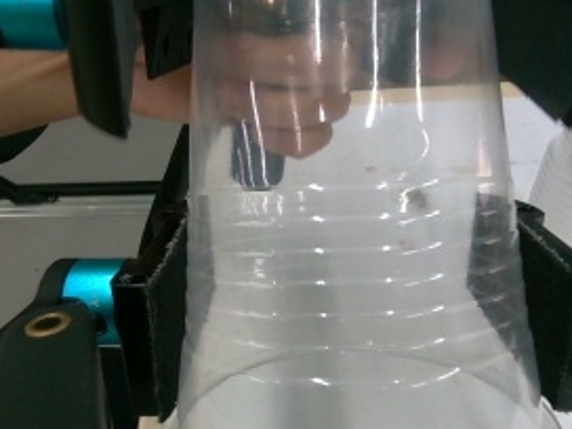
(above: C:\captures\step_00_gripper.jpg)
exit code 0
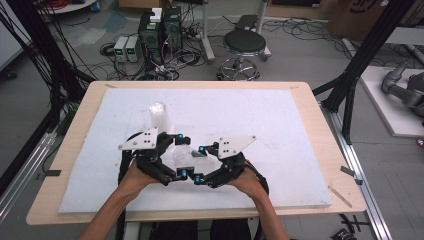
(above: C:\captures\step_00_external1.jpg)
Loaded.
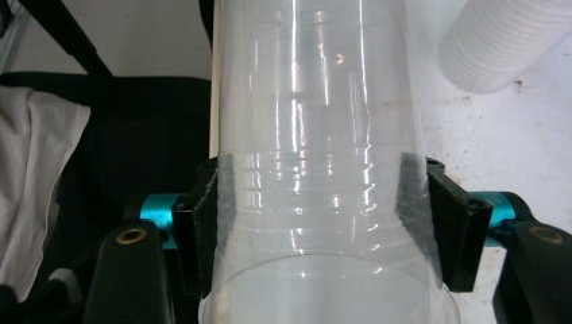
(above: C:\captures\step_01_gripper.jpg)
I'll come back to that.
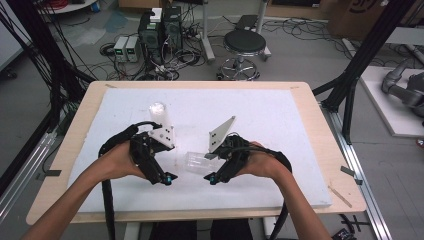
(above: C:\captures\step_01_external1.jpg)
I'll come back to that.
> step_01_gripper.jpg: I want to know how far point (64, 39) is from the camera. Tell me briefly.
I'd estimate 48.9 centimeters.
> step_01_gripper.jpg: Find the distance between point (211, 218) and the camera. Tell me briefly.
I'd say 8.2 centimeters.
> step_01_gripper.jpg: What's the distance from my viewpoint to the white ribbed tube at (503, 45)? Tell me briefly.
It's roughly 20.6 centimeters from the lens.
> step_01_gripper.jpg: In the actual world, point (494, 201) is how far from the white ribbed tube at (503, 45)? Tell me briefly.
Straight line: 19.0 centimeters.
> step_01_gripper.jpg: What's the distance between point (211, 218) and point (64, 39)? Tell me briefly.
~58.2 centimeters
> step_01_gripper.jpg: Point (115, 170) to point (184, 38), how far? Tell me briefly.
Roughly 91.4 centimeters.
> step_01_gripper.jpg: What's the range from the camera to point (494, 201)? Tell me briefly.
About 7.6 centimeters.
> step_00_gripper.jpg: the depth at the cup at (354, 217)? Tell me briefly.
Maybe 7.4 centimeters.
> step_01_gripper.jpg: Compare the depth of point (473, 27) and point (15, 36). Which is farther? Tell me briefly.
Point (15, 36).
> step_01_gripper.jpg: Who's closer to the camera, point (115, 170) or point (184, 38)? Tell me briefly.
point (115, 170)
